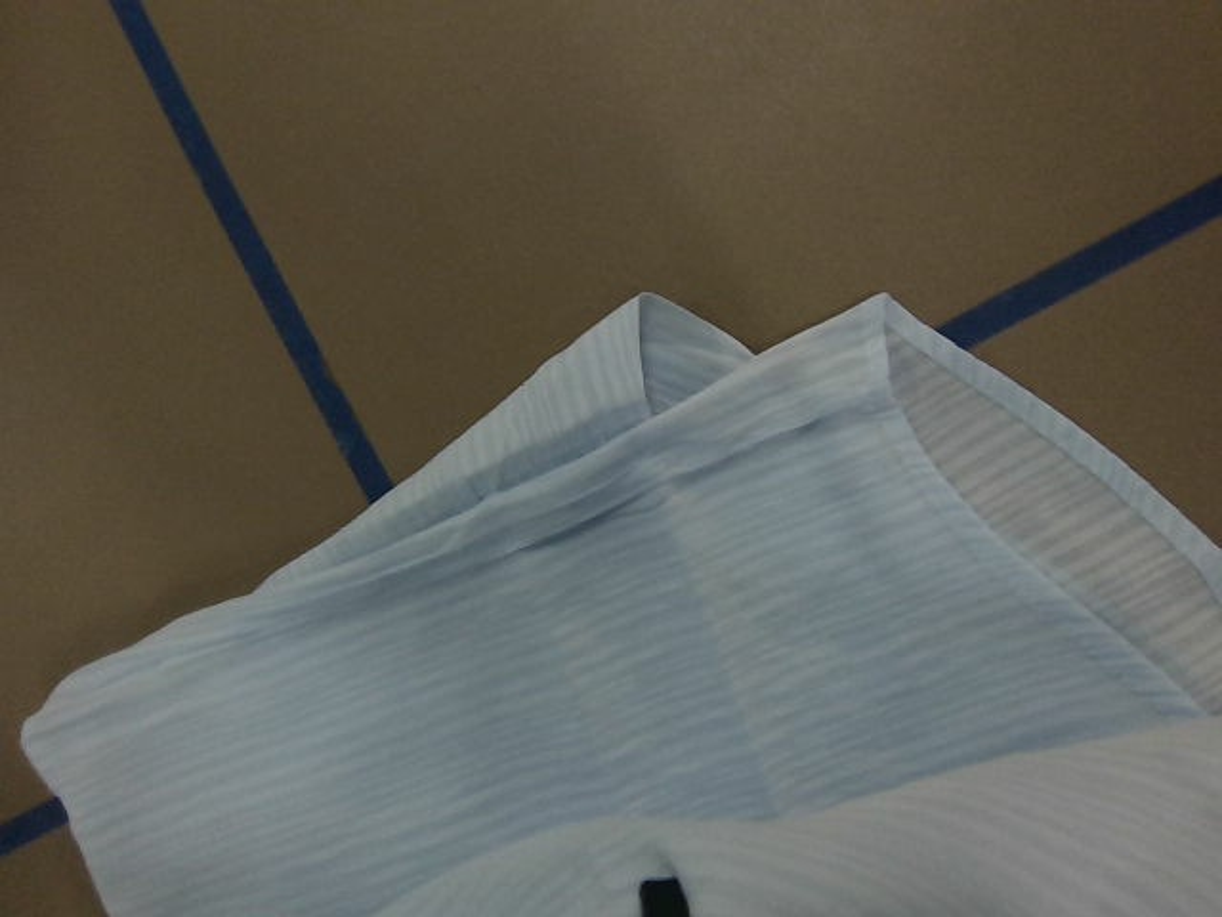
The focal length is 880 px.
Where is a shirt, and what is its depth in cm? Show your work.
Position in the image: (631, 650)
Edge pixels: (34, 717), (1119, 460)
Size in pixels = √((1119 − 34)² + (717 − 460)²) = 1115 px
Actual size ≈ 33.9 cm
Depth = focal length × actual size / size in pixels = 880 × 33.9 / 1115 = 26.8 cm
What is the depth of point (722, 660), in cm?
25.4
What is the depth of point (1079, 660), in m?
0.241
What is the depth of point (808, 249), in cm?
25.7
